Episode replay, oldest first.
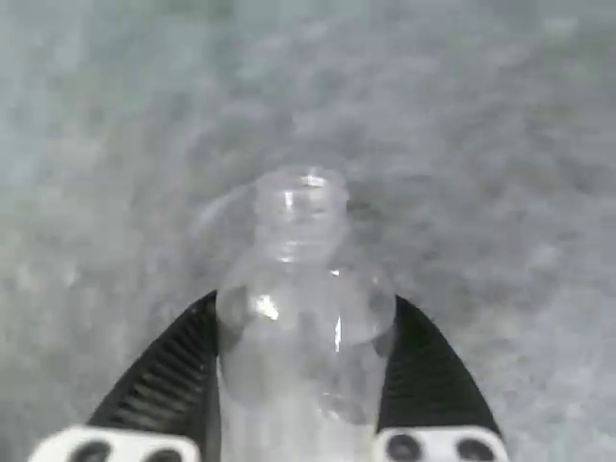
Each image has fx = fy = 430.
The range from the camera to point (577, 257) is 11.9 cm.
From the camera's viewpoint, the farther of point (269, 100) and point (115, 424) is point (269, 100).
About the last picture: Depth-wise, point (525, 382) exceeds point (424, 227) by 2.0 cm.
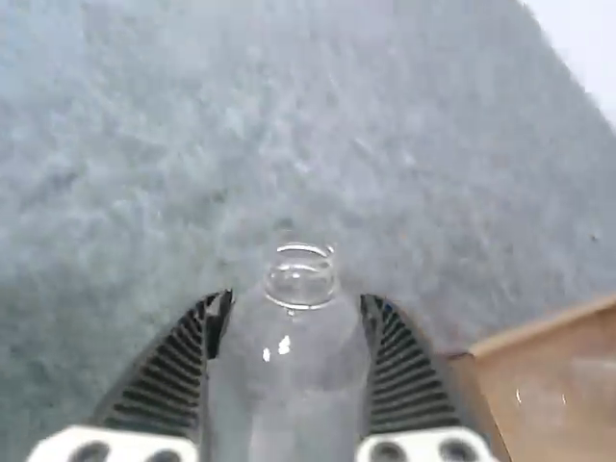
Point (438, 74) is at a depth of 42.3 cm.
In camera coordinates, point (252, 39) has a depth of 36.0 cm.
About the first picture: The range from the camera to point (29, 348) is 13.3 cm.
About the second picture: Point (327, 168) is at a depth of 30.2 cm.
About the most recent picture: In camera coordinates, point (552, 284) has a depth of 35.4 cm.
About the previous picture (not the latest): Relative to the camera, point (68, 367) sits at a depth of 13.6 cm.
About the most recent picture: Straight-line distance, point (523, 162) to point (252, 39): 26.7 cm.
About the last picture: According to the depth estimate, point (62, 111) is 27.9 cm from the camera.
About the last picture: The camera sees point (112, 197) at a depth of 25.8 cm.
